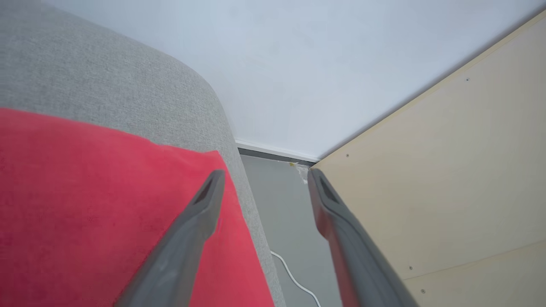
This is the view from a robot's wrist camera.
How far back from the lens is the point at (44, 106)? Roughly 13.3cm.
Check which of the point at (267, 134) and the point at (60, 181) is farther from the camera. My answer is the point at (267, 134).
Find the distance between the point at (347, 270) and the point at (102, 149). They're about 13.7cm apart.
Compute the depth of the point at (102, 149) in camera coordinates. It's about 11.5cm away.
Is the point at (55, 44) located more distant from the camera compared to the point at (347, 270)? Yes.
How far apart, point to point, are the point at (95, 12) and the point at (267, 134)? Approximately 51.6cm.
